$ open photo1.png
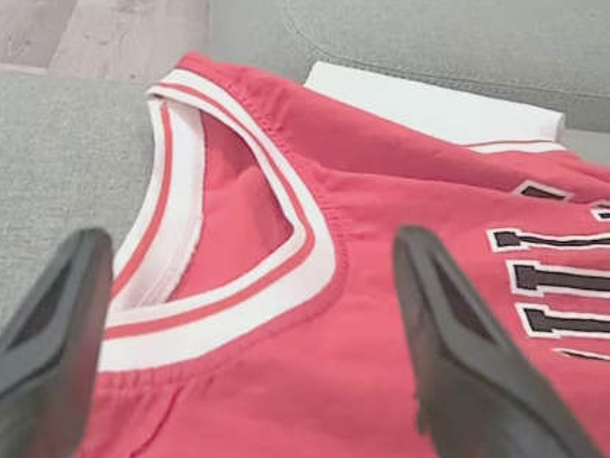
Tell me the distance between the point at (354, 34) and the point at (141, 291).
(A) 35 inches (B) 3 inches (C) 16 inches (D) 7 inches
(C)
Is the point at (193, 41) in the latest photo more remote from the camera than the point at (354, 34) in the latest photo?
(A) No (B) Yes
(B)
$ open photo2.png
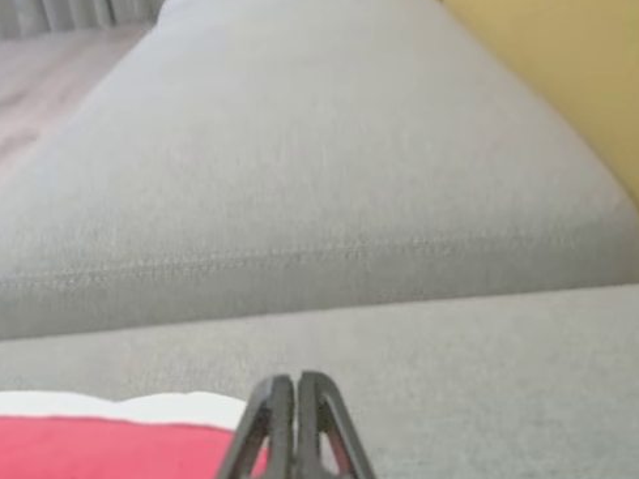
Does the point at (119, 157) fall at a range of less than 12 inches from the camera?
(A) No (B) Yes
(A)
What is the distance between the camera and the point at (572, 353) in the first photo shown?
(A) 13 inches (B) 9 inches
(B)
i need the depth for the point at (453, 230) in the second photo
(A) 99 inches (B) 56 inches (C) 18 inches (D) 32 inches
(C)
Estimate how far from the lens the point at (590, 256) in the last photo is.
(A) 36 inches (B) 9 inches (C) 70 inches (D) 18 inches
(D)
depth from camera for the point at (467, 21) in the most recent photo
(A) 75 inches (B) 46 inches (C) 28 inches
(B)
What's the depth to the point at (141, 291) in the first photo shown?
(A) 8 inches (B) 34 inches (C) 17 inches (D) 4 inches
(A)
